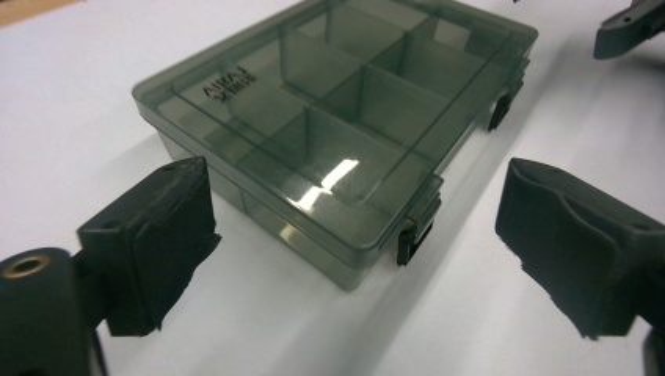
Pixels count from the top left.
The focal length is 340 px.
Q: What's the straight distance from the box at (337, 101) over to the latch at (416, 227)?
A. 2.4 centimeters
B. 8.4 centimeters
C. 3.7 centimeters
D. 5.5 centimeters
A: B. 8.4 centimeters
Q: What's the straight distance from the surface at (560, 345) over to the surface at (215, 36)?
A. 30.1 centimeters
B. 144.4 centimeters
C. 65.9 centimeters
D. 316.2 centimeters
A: A. 30.1 centimeters
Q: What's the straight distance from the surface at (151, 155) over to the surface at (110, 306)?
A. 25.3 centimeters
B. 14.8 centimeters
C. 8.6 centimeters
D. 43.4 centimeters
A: B. 14.8 centimeters
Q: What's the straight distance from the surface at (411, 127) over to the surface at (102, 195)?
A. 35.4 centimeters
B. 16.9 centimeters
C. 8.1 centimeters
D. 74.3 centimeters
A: B. 16.9 centimeters
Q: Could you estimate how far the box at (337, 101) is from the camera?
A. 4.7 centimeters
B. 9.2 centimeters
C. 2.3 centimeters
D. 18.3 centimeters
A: D. 18.3 centimeters
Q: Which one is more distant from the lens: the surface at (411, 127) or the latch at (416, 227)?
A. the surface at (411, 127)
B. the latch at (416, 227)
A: A. the surface at (411, 127)
